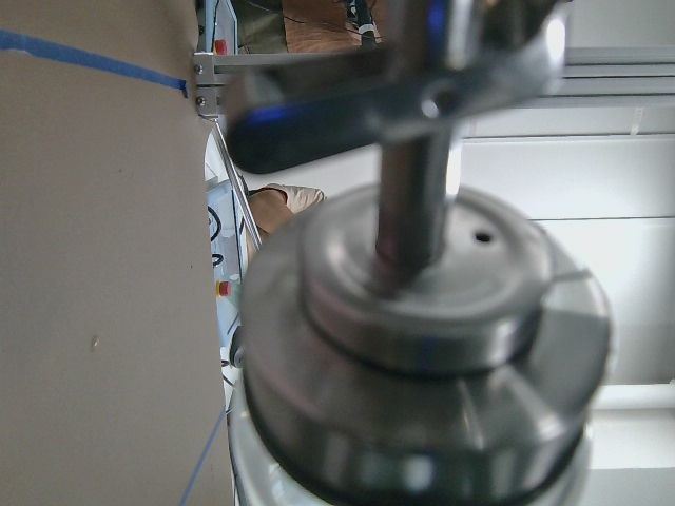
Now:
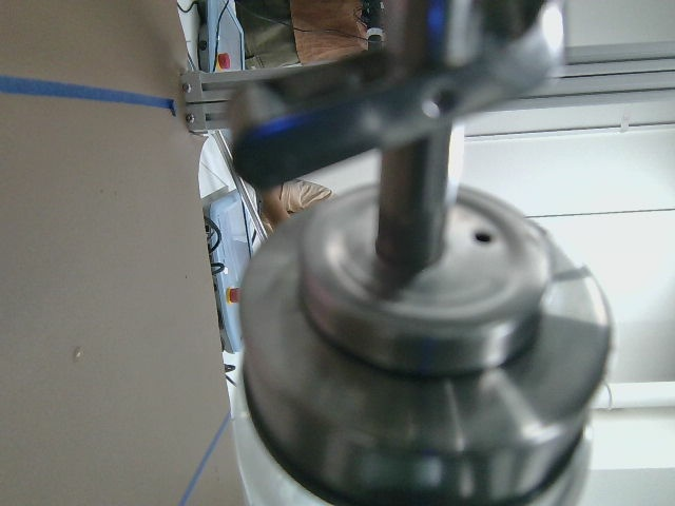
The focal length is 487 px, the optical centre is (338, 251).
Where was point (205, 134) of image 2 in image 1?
[215, 119]
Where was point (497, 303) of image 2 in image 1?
moved
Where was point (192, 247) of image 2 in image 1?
[196, 236]
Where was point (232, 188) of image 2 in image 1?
[223, 178]
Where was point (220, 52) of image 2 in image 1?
[217, 38]
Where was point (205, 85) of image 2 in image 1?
[217, 68]
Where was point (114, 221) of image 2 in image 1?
[130, 204]
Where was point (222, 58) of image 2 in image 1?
[219, 44]
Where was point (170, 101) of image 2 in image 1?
[182, 82]
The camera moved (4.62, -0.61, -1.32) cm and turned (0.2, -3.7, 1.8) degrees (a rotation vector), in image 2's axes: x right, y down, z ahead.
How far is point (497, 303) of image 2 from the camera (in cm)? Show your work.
Match in image 1: it moved, so can't triangulate
Depth by eye ≈ 11.7 cm
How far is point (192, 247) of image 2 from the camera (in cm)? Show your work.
Match in image 1: (196, 236)
Lens distortion: small
Without the rotation = (196, 236) rotated by (-0.2, 3.7, -1.8) degrees = (229, 242)
Parallax in x = 229 - 192 = 37 px
Pixels from centre = 229 - 338 = -109 px
Depth = (focal length × move right - pixels from centre × move ahead) / parallax = (487 × 4.62 - (-109) × (-1.32)) / 37 = (2249.94 - 143.88) / 37 = 2106.06 / 37 = 56.9 cm
